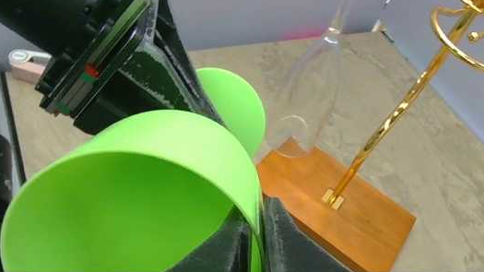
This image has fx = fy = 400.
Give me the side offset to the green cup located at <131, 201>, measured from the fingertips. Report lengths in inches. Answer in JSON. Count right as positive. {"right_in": -2.0}
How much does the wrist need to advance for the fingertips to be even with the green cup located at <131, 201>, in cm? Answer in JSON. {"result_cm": 0.8}
